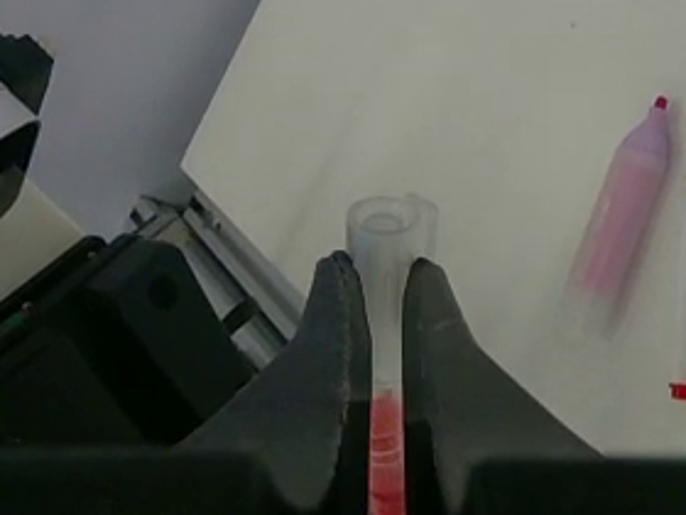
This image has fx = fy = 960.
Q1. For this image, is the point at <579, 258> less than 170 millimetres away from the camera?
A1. No

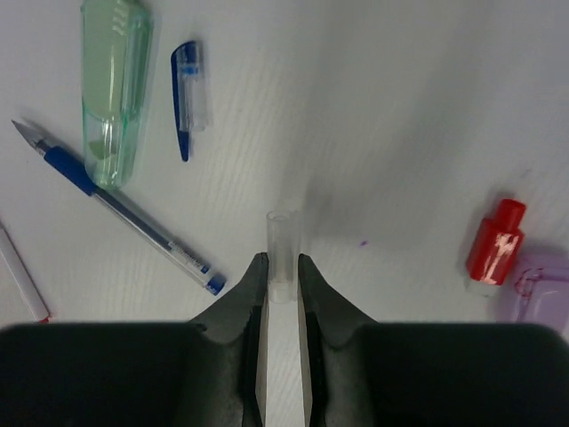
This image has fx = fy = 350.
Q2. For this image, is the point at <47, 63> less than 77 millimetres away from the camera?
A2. No

